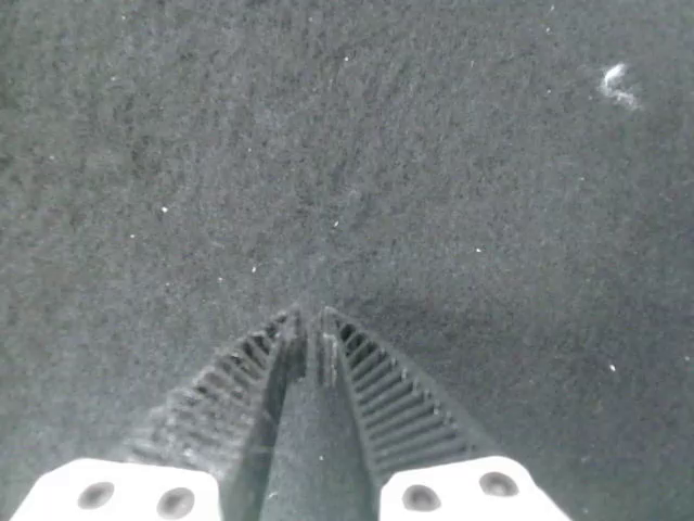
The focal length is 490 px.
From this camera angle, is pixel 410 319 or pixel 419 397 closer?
pixel 419 397

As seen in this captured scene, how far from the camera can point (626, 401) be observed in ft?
0.430

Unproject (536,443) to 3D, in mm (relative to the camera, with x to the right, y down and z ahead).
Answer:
(53, 51, 133)

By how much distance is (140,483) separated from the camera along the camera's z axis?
2.80 inches

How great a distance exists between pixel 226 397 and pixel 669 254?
11.8 cm

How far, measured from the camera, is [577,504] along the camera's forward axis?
0.436ft

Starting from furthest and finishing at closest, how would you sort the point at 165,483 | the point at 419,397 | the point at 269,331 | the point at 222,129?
the point at 222,129 → the point at 269,331 → the point at 419,397 → the point at 165,483

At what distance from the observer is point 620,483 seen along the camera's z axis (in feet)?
0.432

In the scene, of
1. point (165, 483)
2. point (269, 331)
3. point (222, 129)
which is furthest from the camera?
point (222, 129)

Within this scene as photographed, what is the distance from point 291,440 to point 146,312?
0.053m

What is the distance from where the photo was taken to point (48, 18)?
0.146 metres

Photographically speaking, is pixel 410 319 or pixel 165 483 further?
pixel 410 319

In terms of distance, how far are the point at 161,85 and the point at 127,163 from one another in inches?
0.97

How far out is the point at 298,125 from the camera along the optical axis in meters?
0.140

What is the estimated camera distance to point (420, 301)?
13.6cm

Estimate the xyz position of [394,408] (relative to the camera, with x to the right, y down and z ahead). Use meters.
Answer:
(0.010, 0.029, 0.093)

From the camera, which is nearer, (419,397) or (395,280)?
(419,397)

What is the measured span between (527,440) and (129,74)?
15.2 centimetres

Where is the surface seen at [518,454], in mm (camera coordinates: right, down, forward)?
(48, 54, 134)

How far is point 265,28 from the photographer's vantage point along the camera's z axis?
0.466 feet

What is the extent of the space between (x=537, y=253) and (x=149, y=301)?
0.108 m

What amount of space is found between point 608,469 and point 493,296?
0.055m

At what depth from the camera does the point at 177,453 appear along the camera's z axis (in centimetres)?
8.0
